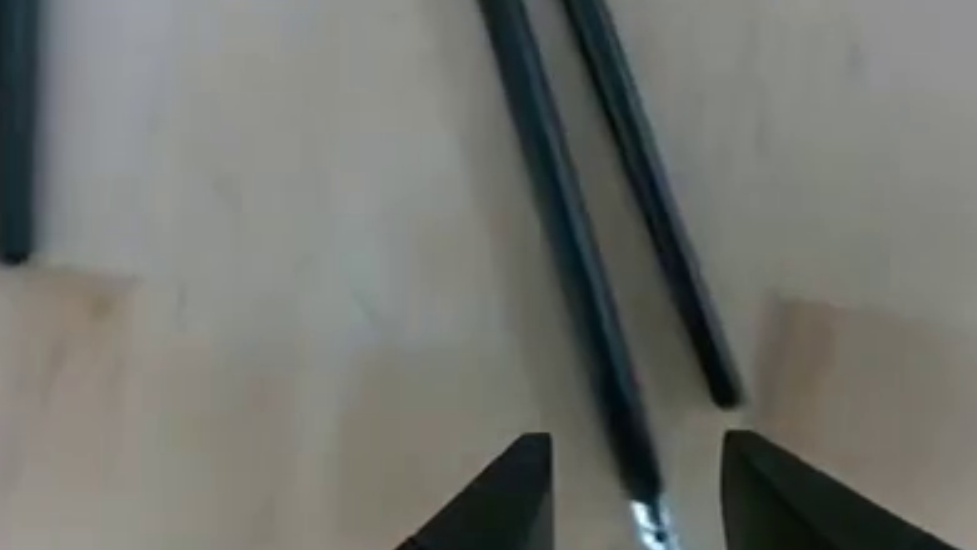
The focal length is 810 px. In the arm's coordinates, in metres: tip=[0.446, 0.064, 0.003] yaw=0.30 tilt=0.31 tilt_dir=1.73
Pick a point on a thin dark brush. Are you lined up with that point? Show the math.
Thin dark brush: at (578, 268)
Spot straight below the gripper: (647, 467)
Error right in the picture: about -0.009 m
Error up in the picture: about 0.028 m
Picture right, in the arm's axes = (cos(yaw), sin(yaw)) = (cos(0.30), sin(0.30)) = (0.955, 0.296)
Picture up, in the arm's axes = (-sin(yaw), cos(yaw)) = (-0.296, 0.955)
Move = error right * picture right + error up * picture up = -0.009 * (0.955, 0.296) + 0.028 * (-0.296, 0.955) = (-0.017, 0.024) m
Goal = tip + move = (0.446, 0.064) + (-0.017, 0.024) = (0.429, 0.088) m
Length of the move = sqrt((-0.017)^2 + 0.024^2) = 0.029 m
Lined up (within 0.02 m)? 0.029 >= 0.02, so no
